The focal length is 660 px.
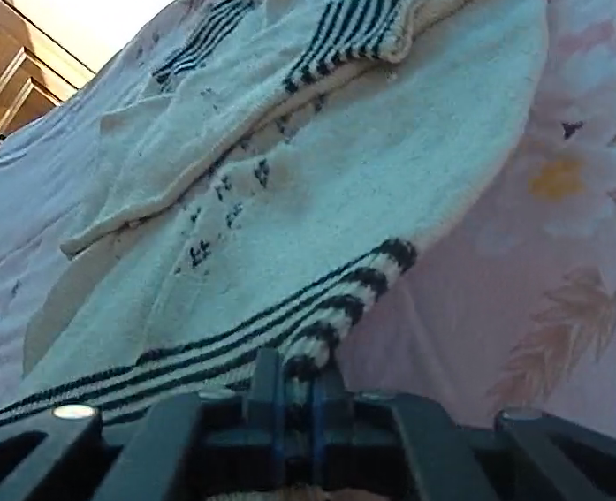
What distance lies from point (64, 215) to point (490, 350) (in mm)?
481

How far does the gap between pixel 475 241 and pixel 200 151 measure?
22.2 cm

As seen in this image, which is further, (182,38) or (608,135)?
(182,38)

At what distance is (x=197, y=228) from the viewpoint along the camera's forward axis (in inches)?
13.17

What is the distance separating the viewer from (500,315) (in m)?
0.185

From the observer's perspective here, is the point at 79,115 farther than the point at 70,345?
Yes

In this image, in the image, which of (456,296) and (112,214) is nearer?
(456,296)

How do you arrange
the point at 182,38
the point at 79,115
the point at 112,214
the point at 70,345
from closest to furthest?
the point at 70,345, the point at 112,214, the point at 182,38, the point at 79,115

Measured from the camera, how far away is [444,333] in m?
0.196

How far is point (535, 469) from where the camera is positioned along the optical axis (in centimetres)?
7.6

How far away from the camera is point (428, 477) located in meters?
0.074

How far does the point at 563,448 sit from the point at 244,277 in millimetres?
209

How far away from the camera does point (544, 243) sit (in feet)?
0.615

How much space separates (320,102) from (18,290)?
370mm

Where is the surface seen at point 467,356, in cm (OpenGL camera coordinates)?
(4.6, -3.1, -18.5)

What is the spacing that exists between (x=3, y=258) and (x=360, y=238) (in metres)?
0.551

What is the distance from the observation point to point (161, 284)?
0.335m

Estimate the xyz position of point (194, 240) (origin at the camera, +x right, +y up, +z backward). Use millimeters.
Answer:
(-57, 5, -328)

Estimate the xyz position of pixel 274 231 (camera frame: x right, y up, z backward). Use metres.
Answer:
(-0.015, 0.008, -0.284)

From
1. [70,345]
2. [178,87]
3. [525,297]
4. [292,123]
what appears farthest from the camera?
[178,87]

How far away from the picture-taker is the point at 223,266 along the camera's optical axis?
11.62 inches

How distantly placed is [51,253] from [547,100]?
44.8 centimetres

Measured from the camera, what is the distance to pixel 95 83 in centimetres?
78.0
